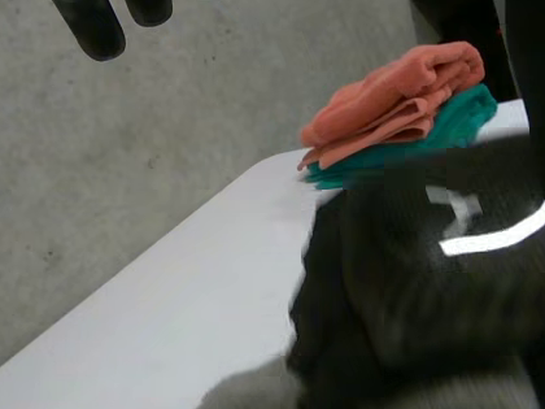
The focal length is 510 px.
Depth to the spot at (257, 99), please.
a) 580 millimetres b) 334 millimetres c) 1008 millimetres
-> c
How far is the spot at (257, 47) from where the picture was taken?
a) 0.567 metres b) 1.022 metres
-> b
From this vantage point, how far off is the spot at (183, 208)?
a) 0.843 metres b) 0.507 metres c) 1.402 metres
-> a
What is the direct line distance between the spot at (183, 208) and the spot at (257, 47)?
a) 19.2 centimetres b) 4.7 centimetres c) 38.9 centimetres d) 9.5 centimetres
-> c
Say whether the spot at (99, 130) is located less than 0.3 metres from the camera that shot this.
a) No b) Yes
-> a
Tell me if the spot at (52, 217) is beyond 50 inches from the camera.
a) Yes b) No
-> b
